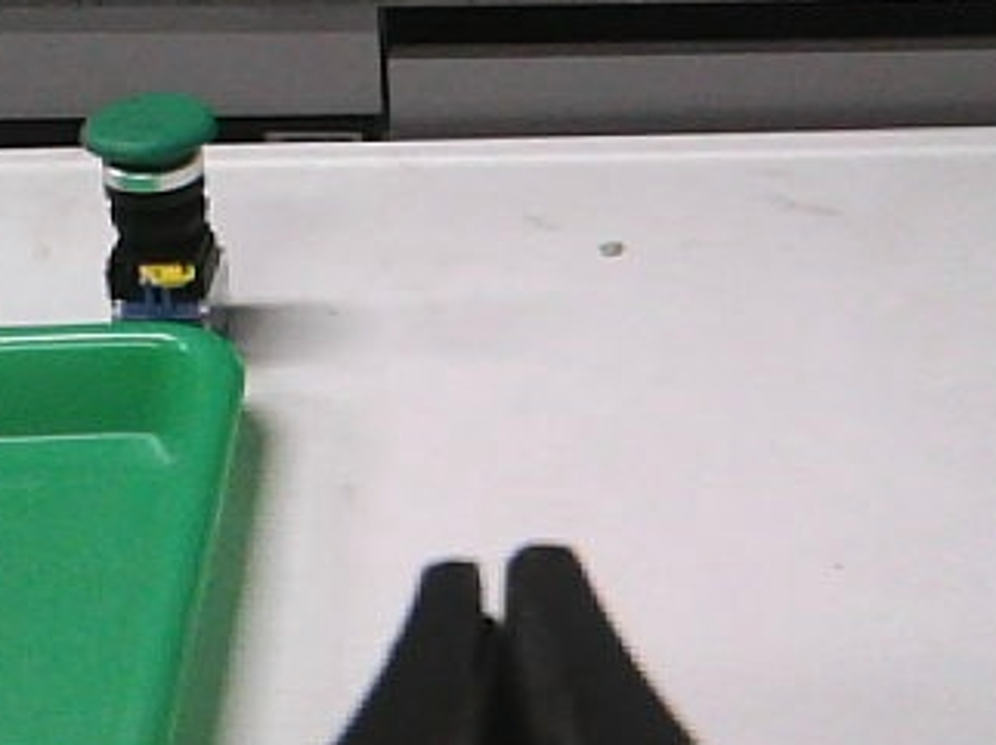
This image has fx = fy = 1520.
### Question for the scene: gripper goes 8 in ahead in its facing direction — is the green cap still beyond it? True or false?
true

### Would you say the green cap is left or right of the gripper?
left

